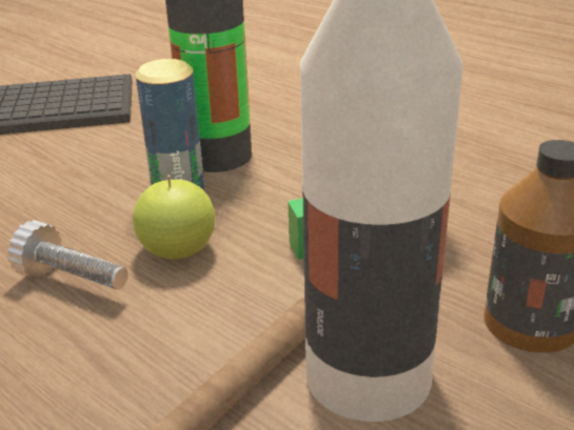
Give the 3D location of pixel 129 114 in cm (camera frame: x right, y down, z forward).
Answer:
(-19.0, -12.1, 91.7)

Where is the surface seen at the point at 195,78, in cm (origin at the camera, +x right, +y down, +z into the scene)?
(-9.0, -13.5, 75.6)

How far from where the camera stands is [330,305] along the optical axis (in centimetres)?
47.2

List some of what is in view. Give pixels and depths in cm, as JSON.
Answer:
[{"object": "bottle", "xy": [545, 252], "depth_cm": 51.9}, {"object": "bolt", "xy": [47, 252], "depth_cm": 63.6}, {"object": "can", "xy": [170, 121], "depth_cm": 70.3}]

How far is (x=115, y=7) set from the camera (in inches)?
52.47

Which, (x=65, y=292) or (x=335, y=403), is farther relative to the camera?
(x=65, y=292)

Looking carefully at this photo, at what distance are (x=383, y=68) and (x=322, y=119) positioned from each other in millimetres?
44

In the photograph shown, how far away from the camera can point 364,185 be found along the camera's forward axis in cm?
41.6

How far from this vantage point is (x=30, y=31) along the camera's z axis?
4.071 ft

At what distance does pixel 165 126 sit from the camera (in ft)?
2.31

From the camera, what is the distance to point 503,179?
2.558 feet

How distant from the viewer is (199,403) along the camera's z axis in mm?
493

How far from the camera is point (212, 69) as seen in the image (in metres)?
0.75

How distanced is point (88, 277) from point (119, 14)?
0.80m

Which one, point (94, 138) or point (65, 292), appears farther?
point (94, 138)

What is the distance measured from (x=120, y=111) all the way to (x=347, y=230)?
552mm

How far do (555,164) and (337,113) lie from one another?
182mm
